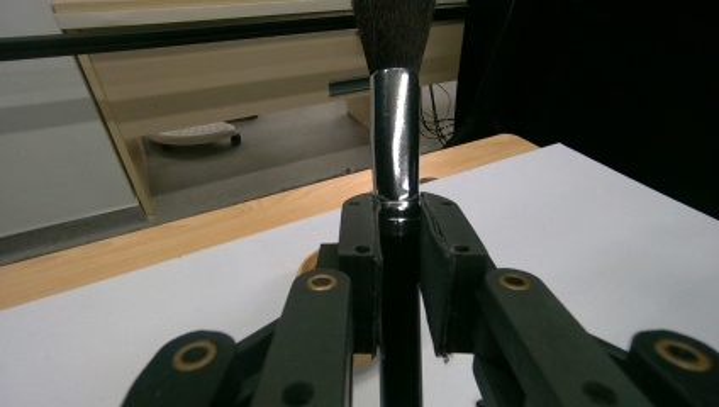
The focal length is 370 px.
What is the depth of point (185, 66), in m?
1.23
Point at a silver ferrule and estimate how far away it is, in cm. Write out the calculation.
Pixel: (392, 82)
Edge pixels: (395, 68), (395, 233)
Span in the image = 233 - 68 = 165 px
True span ≈ 3.9 cm
Depth = focal length · true span / span in the image = 370 · 3.9 / 165 = 8.7 cm
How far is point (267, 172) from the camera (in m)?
1.70
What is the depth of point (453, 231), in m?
0.08
